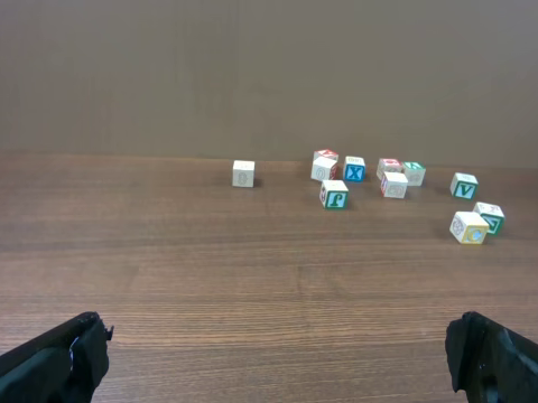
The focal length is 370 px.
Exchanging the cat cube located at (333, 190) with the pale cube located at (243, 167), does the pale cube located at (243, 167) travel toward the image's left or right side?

right

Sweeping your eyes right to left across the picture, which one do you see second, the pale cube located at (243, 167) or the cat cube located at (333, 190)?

the pale cube

